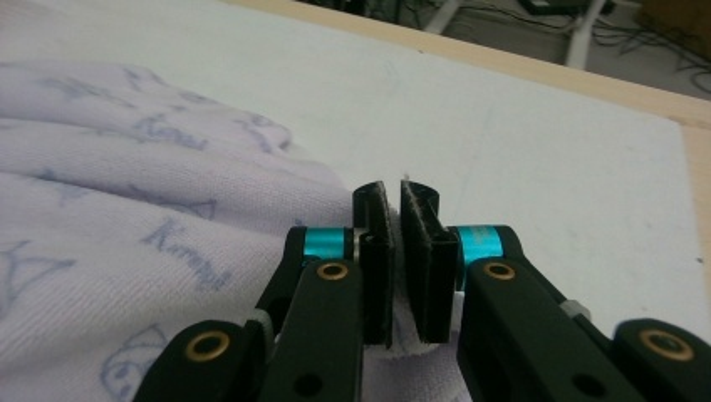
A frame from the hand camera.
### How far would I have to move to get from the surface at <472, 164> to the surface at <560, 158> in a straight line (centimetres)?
6.0

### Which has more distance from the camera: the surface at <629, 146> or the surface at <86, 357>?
surface at <629, 146>

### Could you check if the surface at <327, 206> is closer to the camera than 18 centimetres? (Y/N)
Y

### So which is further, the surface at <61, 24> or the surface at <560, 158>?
surface at <61, 24>

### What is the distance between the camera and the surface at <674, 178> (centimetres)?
22.4

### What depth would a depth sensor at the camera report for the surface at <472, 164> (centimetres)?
22.5

